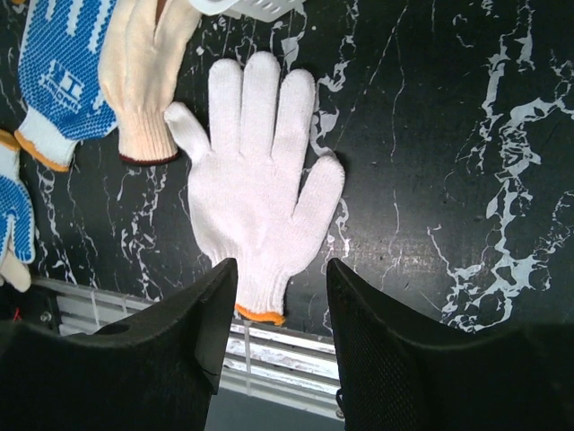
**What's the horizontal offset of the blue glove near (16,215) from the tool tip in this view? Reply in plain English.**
Estimate: 32.9 centimeters to the left.

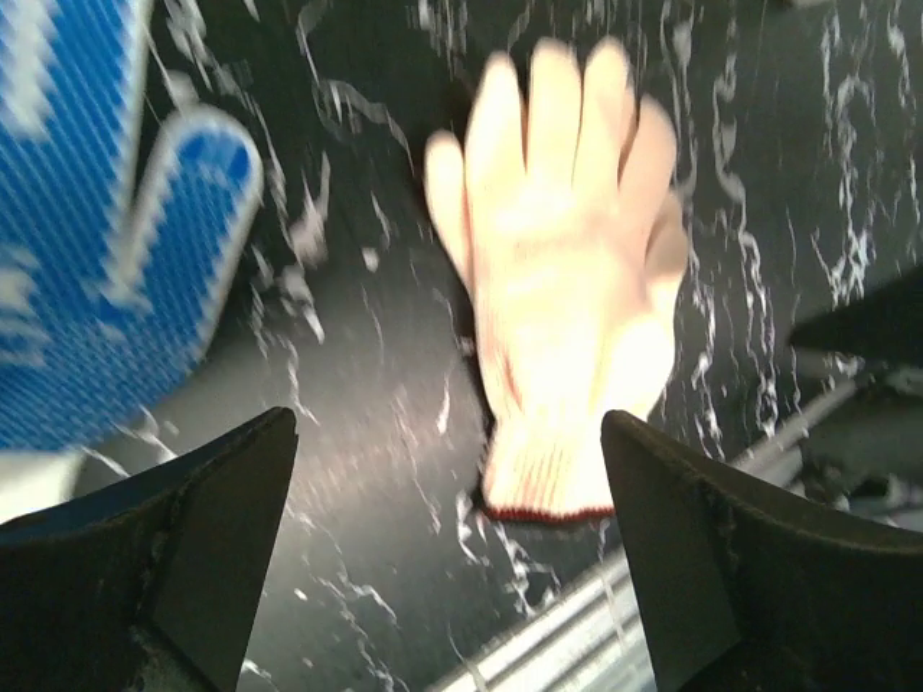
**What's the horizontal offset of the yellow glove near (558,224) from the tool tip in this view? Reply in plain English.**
Estimate: 4.7 centimeters to the right.

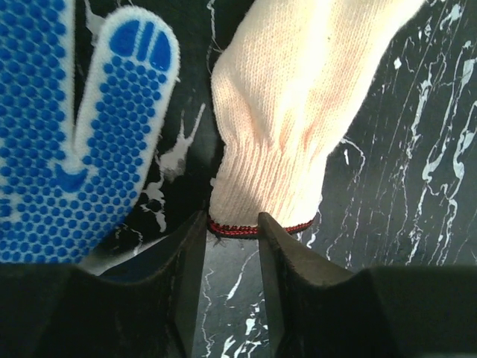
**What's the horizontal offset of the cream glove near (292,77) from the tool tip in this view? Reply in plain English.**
Estimate: 2.6 centimeters to the right.

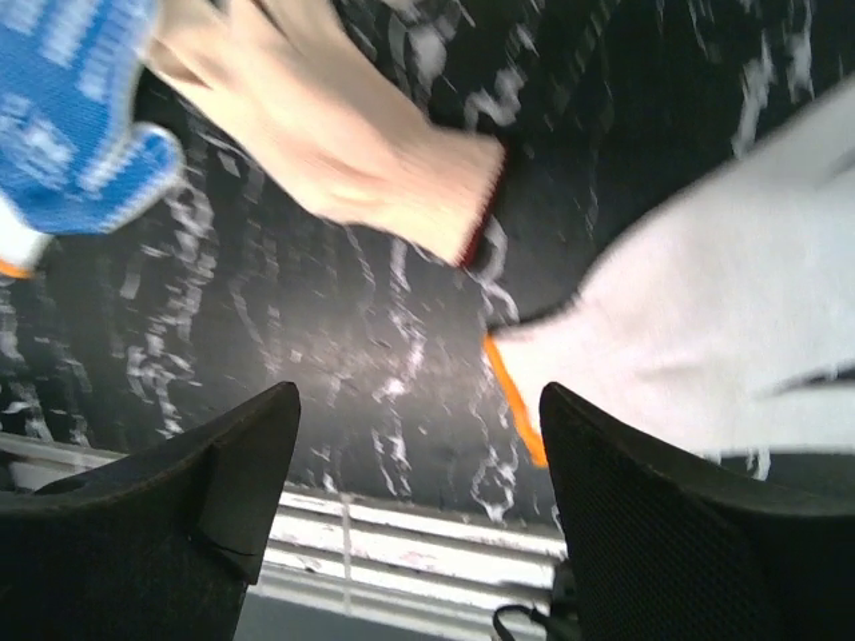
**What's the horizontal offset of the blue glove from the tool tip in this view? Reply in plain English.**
Estimate: 20.2 centimeters to the left.

